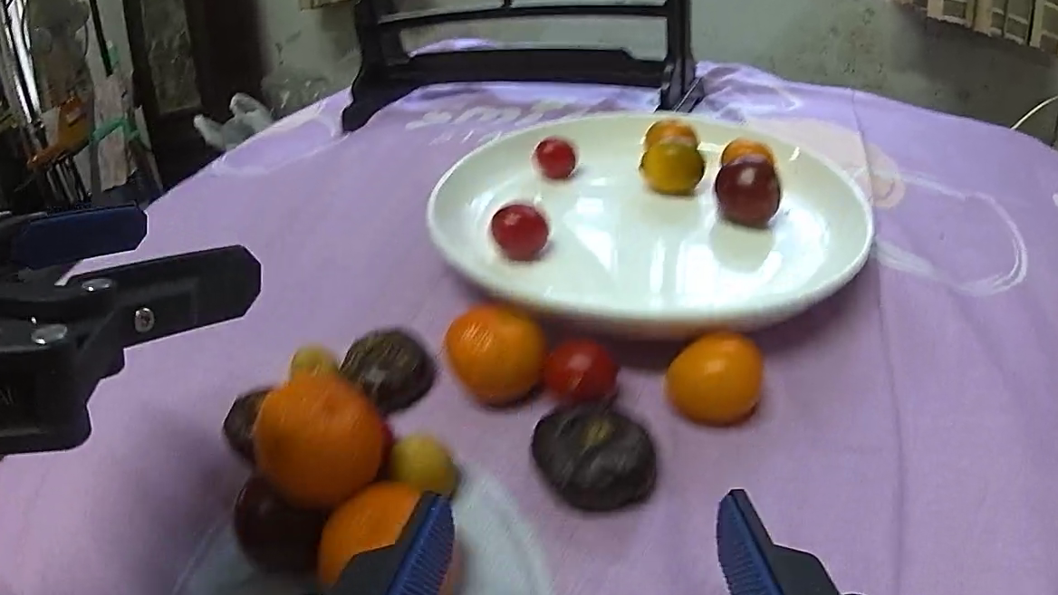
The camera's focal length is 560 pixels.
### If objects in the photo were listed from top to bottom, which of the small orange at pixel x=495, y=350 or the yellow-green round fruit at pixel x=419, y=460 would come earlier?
the small orange

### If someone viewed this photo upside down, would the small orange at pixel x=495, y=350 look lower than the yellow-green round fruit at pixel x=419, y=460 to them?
yes

